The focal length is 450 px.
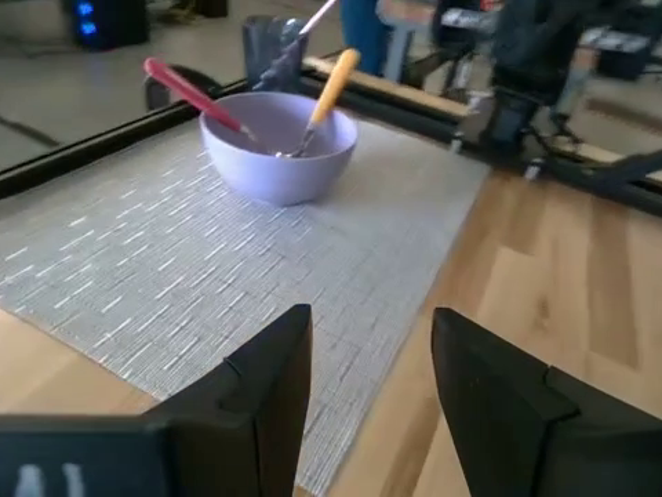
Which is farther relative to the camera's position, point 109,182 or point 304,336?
point 109,182

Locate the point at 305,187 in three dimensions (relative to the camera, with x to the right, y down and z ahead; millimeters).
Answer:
(-23, -57, 417)

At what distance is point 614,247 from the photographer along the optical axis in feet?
1.593

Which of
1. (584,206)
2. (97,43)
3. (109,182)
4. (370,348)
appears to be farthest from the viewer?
(97,43)

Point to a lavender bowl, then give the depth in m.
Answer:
[277, 142], 0.500 m

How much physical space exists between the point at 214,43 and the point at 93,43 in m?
0.878

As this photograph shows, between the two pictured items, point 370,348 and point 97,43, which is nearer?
point 370,348

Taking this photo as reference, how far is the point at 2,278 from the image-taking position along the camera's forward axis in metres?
0.334

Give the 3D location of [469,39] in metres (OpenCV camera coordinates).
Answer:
(0.132, -0.198, 0.422)

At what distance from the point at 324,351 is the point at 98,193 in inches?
10.96

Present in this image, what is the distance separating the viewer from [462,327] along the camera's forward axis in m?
0.092

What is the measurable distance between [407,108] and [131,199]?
44.8cm

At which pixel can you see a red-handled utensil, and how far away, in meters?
[189,91], 0.409 meters

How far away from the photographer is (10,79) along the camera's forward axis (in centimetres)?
268.6

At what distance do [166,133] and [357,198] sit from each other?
25.5 cm

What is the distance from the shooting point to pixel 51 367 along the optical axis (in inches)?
11.08

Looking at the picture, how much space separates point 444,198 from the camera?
519 millimetres

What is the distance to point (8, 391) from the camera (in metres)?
0.266

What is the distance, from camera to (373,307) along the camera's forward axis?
363mm

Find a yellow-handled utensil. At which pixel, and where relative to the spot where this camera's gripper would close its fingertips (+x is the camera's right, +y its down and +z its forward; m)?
(328, 91), offset (-0.014, -0.186, 0.365)
